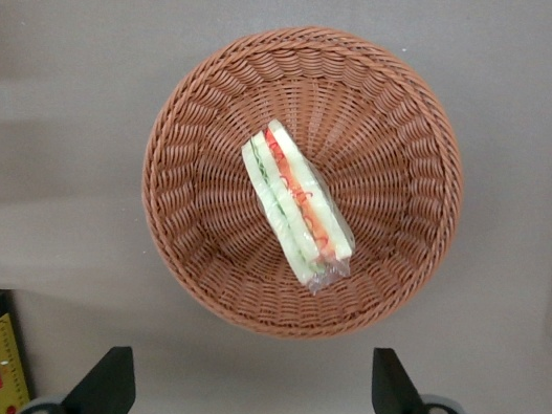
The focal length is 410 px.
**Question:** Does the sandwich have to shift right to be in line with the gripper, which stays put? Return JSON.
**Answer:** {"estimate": false}

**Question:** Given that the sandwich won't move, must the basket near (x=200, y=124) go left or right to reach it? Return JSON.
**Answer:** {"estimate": "right"}

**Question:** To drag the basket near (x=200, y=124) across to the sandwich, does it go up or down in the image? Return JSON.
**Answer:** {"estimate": "down"}

